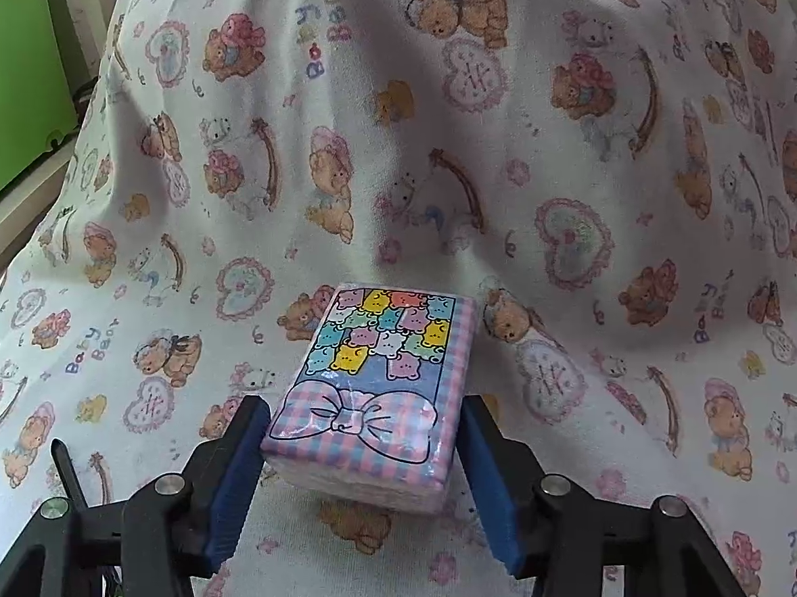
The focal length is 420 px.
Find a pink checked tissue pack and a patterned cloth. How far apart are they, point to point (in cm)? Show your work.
Pink checked tissue pack: at (365, 422), depth ≈ 10.5 cm
Patterned cloth: at (519, 77), depth ≈ 12.3 cm
Offset across the image ≈ 12.2 cm
Depth offset = 12.3 - 10.5 = 1.8 cm
Straight-line distance = sqrt(offset across the image^2 + depth offset^2) = sqrt(12.2^2 + 1.8^2) = 12.3 cm
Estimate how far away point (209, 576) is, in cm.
6.4
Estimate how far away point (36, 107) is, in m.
0.319
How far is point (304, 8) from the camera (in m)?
0.130
